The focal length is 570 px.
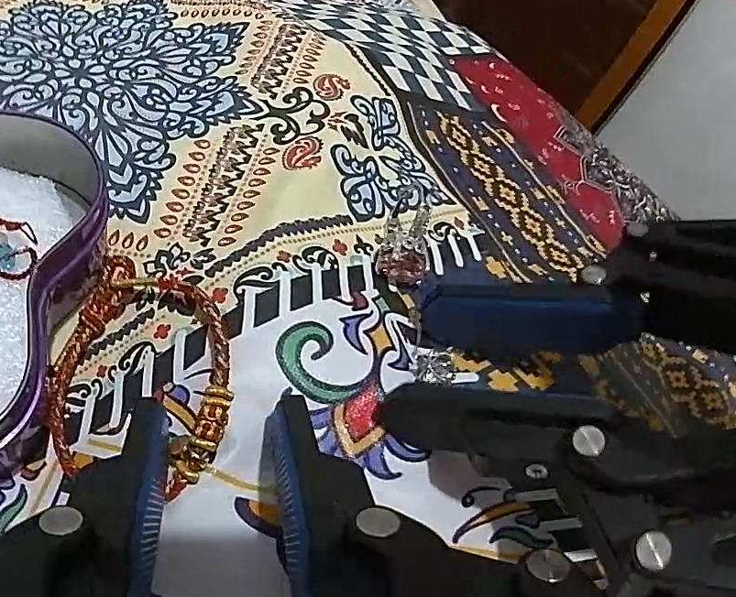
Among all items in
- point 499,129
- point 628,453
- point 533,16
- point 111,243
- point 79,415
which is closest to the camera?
point 628,453

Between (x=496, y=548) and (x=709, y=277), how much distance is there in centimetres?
8.6

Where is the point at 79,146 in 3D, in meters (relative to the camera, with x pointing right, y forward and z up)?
(-0.078, 0.136, 0.042)

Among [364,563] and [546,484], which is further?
[546,484]

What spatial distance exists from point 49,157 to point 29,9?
4.93 inches

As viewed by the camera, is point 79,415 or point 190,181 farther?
point 190,181

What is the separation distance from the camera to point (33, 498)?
0.373 ft

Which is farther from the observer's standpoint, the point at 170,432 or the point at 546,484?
the point at 546,484

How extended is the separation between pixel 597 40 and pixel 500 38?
0.41 metres

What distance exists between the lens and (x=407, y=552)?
78mm

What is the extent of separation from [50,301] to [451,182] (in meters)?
0.16

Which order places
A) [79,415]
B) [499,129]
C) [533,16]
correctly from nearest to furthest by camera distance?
[79,415], [499,129], [533,16]

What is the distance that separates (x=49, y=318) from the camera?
0.13 meters

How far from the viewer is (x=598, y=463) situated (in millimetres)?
98

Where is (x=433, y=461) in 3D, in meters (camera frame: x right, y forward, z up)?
(0.017, 0.133, -0.039)

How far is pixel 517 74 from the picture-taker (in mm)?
345

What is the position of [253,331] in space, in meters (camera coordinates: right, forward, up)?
(-0.027, 0.133, -0.008)

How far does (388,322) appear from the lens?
154 mm

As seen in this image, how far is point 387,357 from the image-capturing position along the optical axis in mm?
144

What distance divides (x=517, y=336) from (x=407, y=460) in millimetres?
45

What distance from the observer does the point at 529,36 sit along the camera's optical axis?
5.854ft

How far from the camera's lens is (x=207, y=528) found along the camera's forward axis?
0.10 metres

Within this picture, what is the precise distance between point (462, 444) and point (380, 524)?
0.137 ft
